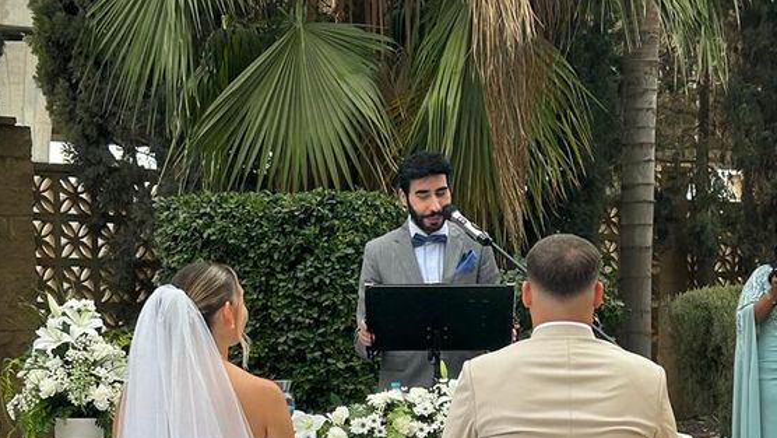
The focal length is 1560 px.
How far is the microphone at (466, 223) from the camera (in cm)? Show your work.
Edge pixels: (444, 206), (490, 245)
Actual size across the line of sight: about 22.3 cm
Apparent size = sqrt((490 - 444)^2 + (245 - 206)^2) = 60 px
Distance from the camera = focal length * actual size / apparent size = 1560 * 22.3 / 60 = 579.8 cm
